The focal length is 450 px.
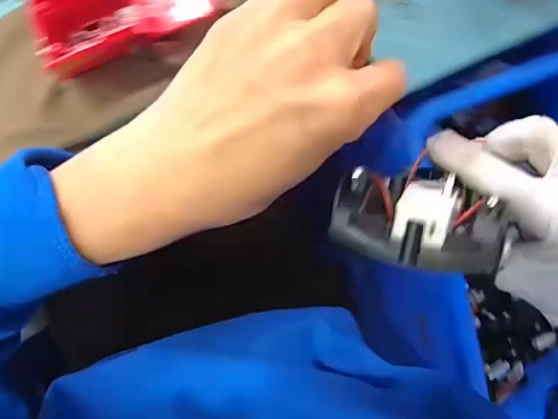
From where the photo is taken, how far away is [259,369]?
312 millimetres

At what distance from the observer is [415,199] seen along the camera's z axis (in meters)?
0.184

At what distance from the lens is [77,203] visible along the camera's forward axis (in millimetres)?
158

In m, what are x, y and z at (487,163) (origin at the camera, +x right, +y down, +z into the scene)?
(0.092, -0.021, 0.185)

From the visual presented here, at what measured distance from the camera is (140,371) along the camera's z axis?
330 mm

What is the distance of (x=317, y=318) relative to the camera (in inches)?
15.70

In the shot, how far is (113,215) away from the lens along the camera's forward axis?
0.514ft

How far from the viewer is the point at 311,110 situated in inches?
5.74

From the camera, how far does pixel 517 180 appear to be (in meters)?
0.180

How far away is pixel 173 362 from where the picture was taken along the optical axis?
34.1 cm
